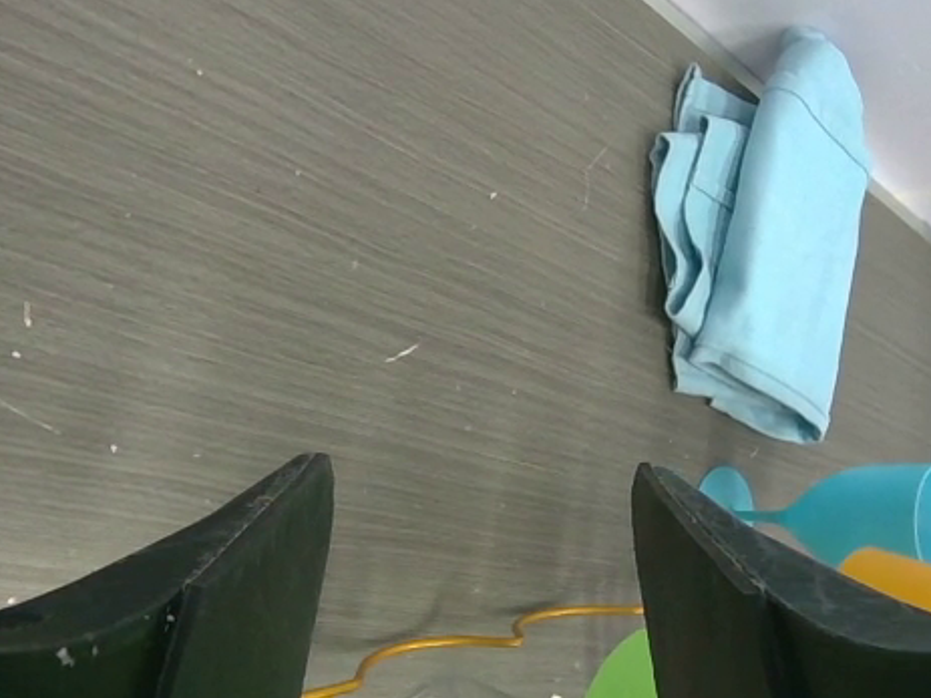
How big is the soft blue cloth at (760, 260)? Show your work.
True size ~ 26.3 cm
Edges: (760, 97), (760, 431)
Size in the image = 431 - 97 = 334 px
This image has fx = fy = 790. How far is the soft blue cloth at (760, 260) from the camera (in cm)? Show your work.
Distance from the camera = focal length * true size / size in the image = 790 * 26.3 / 334 = 62.2 cm
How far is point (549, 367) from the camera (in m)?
0.51
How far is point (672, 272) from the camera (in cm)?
57.7
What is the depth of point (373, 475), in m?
0.43
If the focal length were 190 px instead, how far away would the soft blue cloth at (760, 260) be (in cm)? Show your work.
Distance from the camera = focal length * true size / size in the image = 190 * 26.3 / 334 = 15.0 cm
